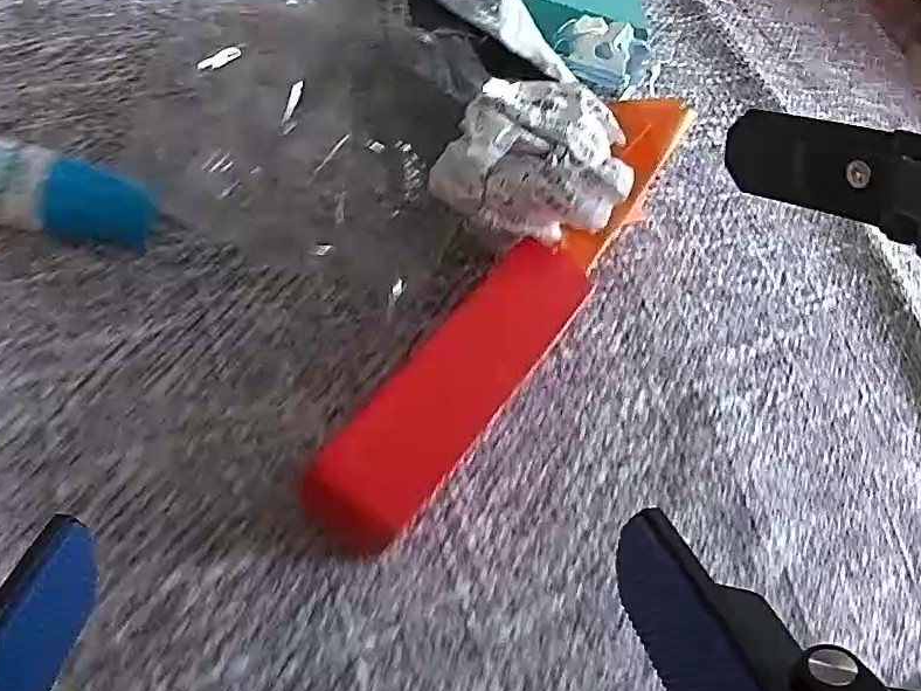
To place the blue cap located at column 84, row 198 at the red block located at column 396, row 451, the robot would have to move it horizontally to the right in the image.
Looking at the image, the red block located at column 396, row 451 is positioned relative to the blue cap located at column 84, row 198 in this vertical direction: down.
